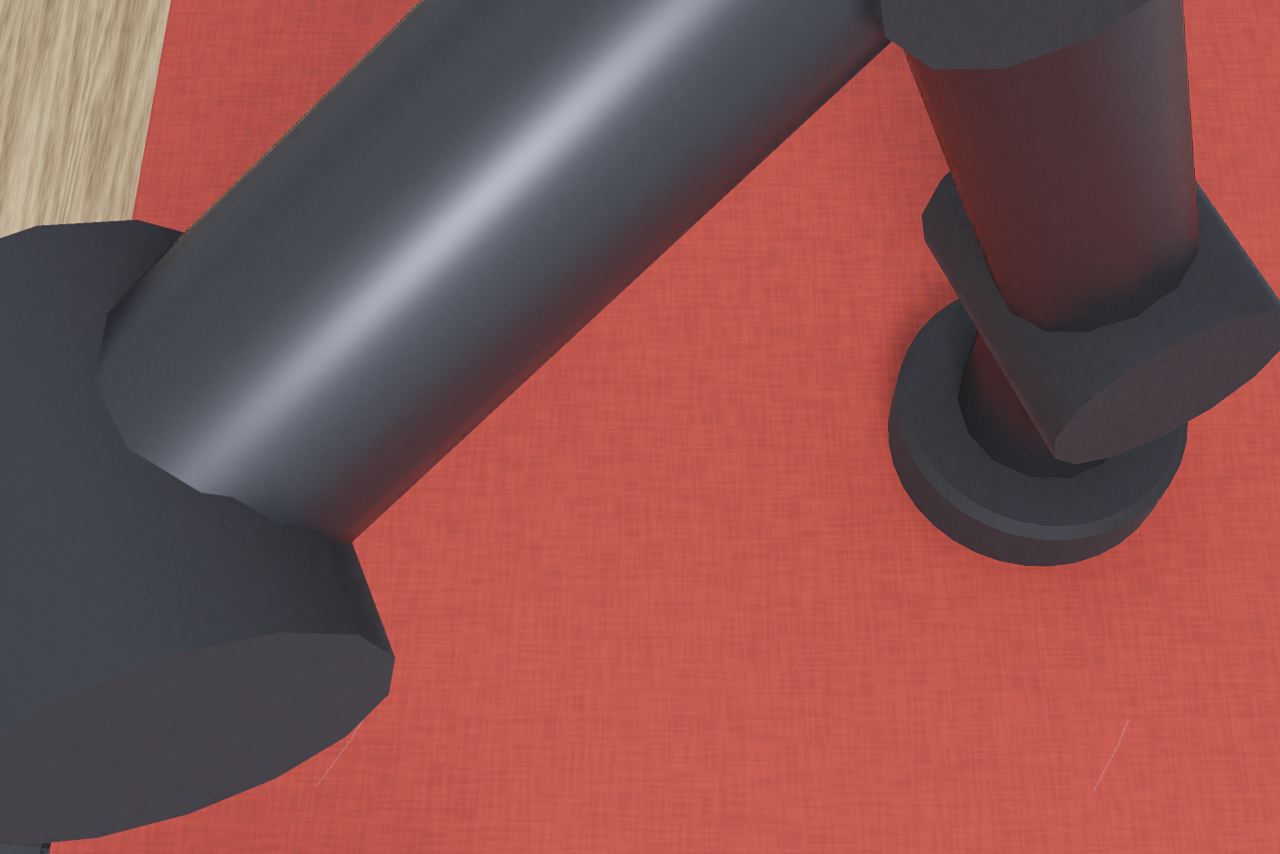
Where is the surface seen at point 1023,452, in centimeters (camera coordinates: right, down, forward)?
(14.0, 0.9, 59.1)

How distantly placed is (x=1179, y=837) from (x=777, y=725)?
0.148 m

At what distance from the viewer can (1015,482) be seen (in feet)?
1.977

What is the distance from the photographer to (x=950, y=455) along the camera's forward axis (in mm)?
608

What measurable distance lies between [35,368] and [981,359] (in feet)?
1.207

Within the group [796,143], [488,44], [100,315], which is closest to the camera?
[488,44]

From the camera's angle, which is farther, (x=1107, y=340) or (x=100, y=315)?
(x=1107, y=340)

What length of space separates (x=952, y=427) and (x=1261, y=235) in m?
0.184

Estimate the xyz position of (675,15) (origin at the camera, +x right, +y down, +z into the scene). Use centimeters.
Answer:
(0.6, -6.9, 26.9)

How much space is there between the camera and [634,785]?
59.1cm

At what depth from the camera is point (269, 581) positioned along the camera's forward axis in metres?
0.282

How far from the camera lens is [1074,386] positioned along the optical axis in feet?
1.628

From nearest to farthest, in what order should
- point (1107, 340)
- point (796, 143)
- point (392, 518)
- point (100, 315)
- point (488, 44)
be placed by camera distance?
point (488, 44) → point (100, 315) → point (1107, 340) → point (392, 518) → point (796, 143)

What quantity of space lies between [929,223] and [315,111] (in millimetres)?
298

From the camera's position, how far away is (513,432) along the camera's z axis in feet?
2.148

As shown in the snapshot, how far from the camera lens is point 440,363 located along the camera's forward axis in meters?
0.286

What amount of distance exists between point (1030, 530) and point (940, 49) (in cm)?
33.5

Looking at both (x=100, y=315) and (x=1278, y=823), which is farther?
(x=1278, y=823)

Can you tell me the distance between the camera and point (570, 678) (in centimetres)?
60.9

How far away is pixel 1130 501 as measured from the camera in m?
0.599

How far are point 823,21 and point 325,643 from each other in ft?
0.458

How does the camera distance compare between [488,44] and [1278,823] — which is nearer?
[488,44]

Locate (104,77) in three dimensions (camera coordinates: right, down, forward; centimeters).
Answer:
(-55.1, -35.9, 166.0)
